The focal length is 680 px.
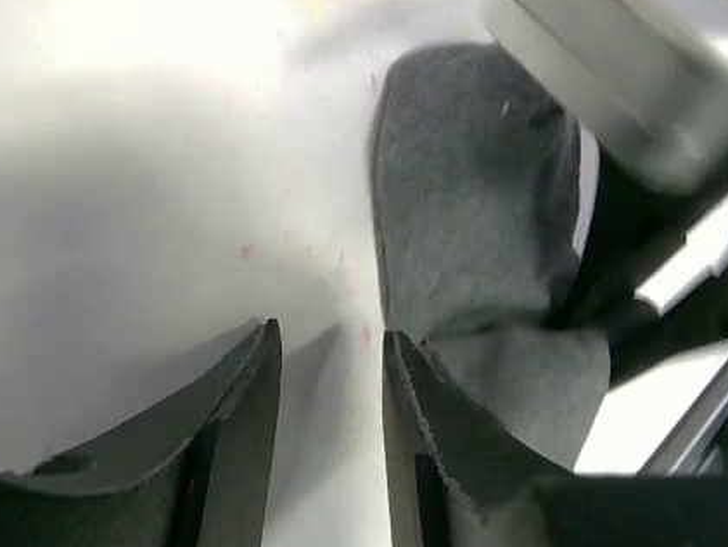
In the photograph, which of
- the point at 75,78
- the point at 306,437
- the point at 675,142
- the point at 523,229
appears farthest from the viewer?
the point at 523,229

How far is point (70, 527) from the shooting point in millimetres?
45

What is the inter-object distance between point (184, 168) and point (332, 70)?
0.048m

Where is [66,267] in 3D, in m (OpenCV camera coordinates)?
(-0.055, -0.001, 0.125)

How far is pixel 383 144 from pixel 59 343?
0.308ft

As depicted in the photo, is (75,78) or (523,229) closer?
(75,78)

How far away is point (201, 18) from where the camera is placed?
0.462ft

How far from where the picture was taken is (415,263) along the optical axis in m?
0.188

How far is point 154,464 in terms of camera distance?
2.88 inches

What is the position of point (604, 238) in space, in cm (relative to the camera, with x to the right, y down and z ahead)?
(6.6, -1.0, 18.5)

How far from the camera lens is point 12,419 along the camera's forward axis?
120 mm

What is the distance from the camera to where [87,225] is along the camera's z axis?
127 millimetres

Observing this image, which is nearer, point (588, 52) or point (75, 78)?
point (588, 52)

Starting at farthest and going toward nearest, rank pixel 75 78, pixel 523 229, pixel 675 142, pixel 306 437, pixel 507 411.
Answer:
pixel 523 229 > pixel 507 411 > pixel 306 437 > pixel 75 78 > pixel 675 142

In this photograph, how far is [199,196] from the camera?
0.469ft

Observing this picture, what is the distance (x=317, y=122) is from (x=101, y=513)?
0.128 metres

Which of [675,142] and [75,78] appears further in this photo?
[75,78]

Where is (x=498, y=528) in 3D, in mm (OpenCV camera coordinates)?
(8, 15, 40)

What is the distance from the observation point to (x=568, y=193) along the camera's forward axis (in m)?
0.221

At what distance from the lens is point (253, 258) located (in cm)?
15.3

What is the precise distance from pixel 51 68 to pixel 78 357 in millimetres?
54

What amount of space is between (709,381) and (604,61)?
1.027 ft
